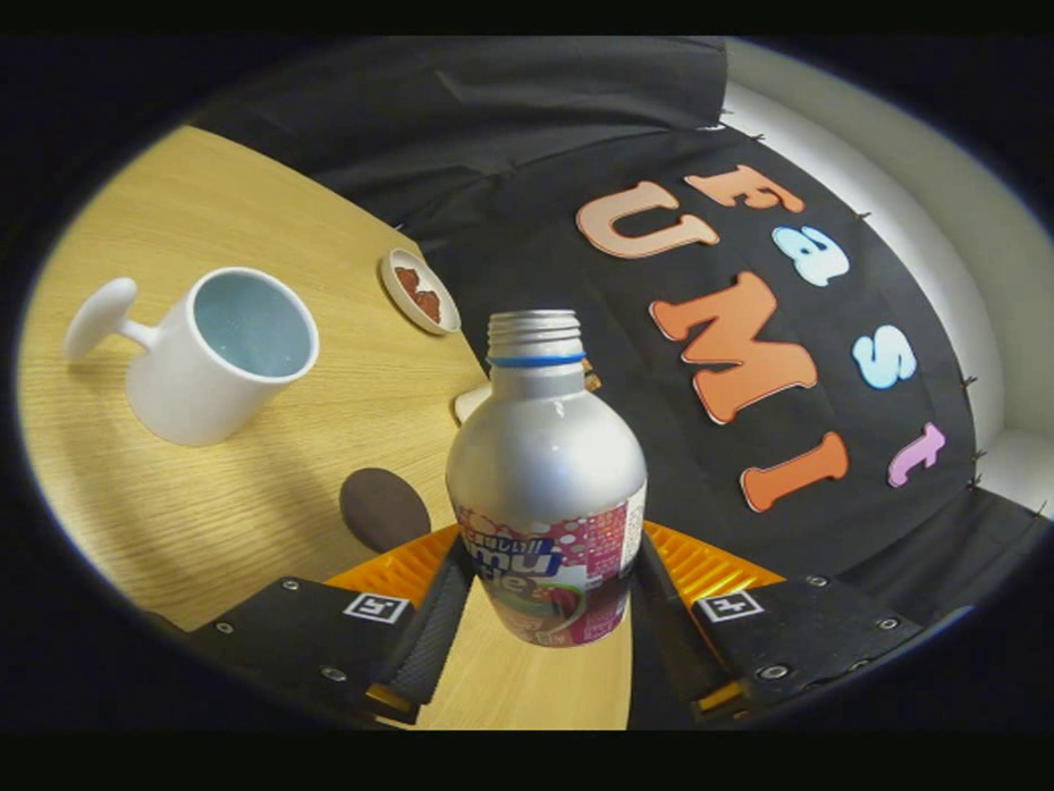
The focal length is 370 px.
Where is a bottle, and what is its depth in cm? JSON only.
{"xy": [547, 473], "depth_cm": 9.8}
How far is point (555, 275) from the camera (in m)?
0.815
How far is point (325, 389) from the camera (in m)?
0.271
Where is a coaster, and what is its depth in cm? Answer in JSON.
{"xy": [385, 510], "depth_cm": 27.0}
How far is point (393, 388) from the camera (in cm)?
38.4
